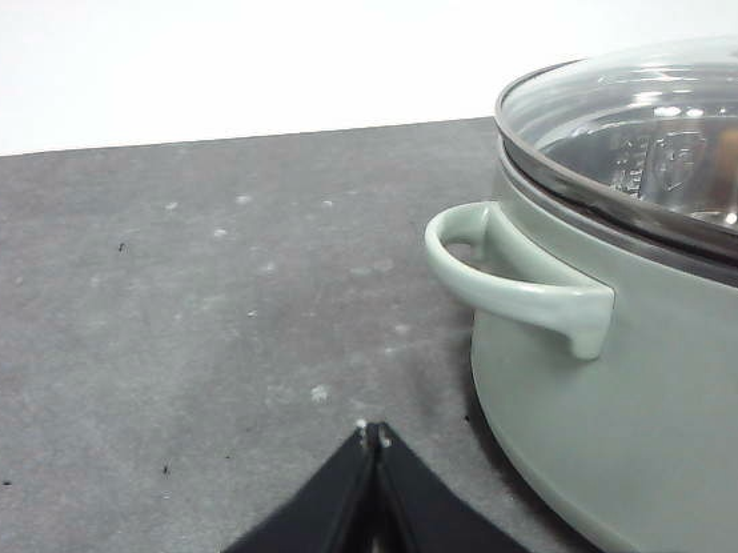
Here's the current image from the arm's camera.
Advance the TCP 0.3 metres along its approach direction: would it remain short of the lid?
No
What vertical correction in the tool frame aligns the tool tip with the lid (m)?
0.046 metres up
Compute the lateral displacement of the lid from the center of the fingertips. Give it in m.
0.174 metres to the right
